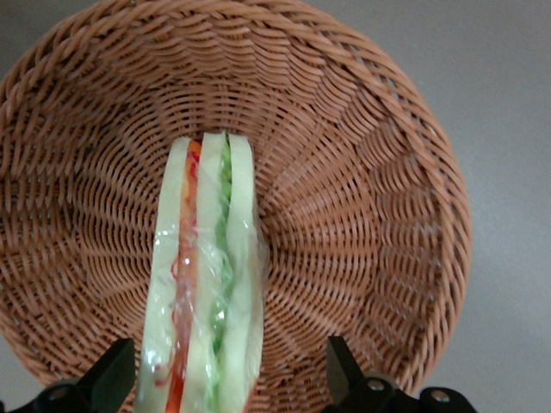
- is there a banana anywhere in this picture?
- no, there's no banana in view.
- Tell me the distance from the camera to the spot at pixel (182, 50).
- 7.3 in
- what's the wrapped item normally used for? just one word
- eating
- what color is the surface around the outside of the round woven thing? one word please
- gray
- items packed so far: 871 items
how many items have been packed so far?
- 871 items have been packed so far.
